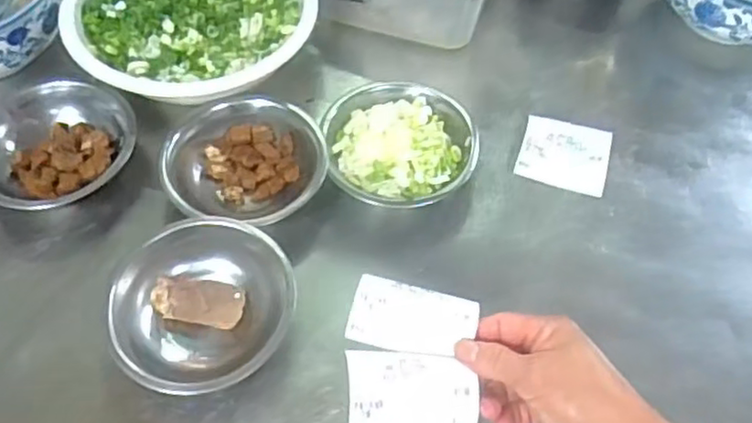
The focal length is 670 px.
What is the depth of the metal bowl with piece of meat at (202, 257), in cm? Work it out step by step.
Edge pixels: (108, 306), (296, 306)
Actual size ≈ 13.6 cm
Apparent size = 296 - 108 = 188 px
Depth = focal length * actual size / apparent size = 670 * 13.6 / 188 = 48.5 cm
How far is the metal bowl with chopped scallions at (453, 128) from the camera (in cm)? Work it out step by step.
Edge pixels: (325, 140), (480, 140)
Actual size ≈ 13.3 cm
Apparent size = 480 - 325 = 155 px
Depth = focal length * actual size / apparent size = 670 * 13.3 / 155 = 57.5 cm
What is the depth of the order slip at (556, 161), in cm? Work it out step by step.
Edge pixels: (521, 144), (608, 167)
Actual size ≈ 8.1 cm
Apparent size = sqrt((608 - 521)^2 + (167 - 144)^2) = 90 px
Depth = focal length * actual size / apparent size = 670 * 8.1 / 90 = 60.3 cm
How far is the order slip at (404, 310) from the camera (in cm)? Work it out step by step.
Edge pixels: (351, 305), (474, 336)
Actual size ≈ 8.0 cm
Apparent size = sqrt((474 - 351)^2 + (336 - 305)^2) = 127 px
Depth = focal length * actual size / apparent size = 670 * 8.0 / 127 = 42.2 cm
